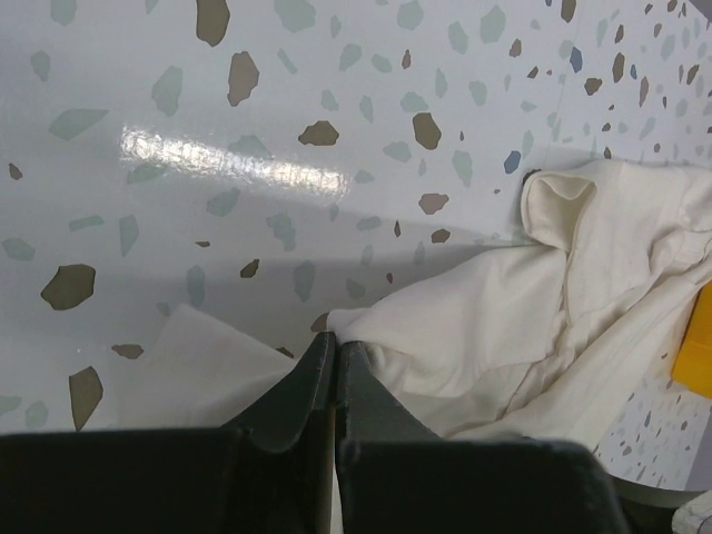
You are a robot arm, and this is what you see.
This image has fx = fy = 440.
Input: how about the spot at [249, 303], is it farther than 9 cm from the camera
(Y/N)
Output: Y
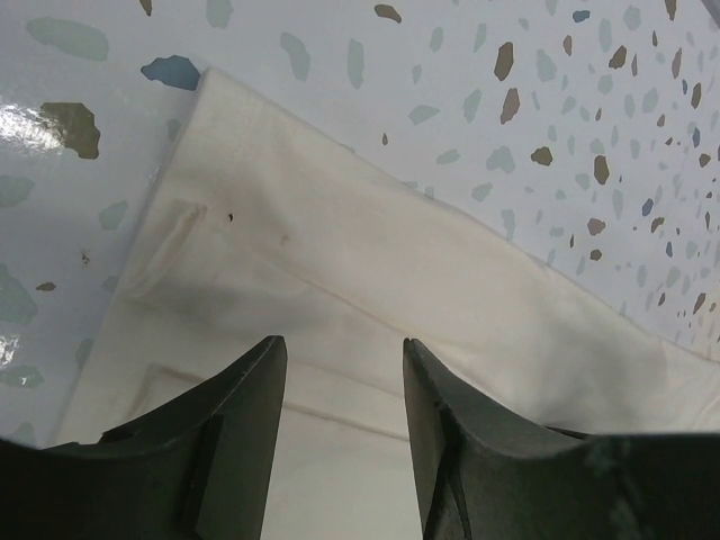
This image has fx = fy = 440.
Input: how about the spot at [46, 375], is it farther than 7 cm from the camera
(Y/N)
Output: Y
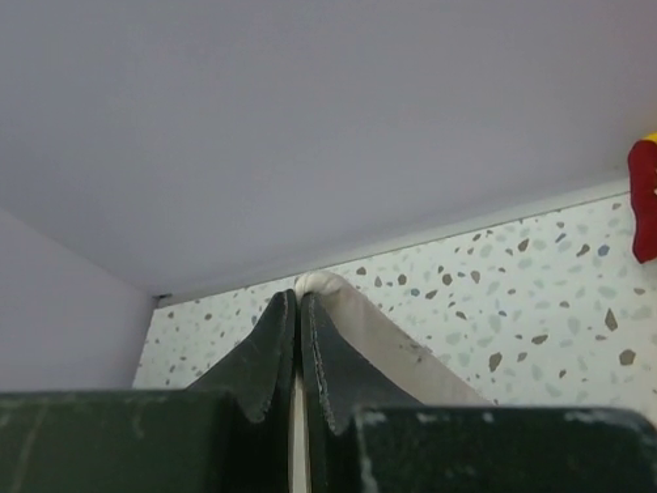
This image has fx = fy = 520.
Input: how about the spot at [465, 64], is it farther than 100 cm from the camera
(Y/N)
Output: N
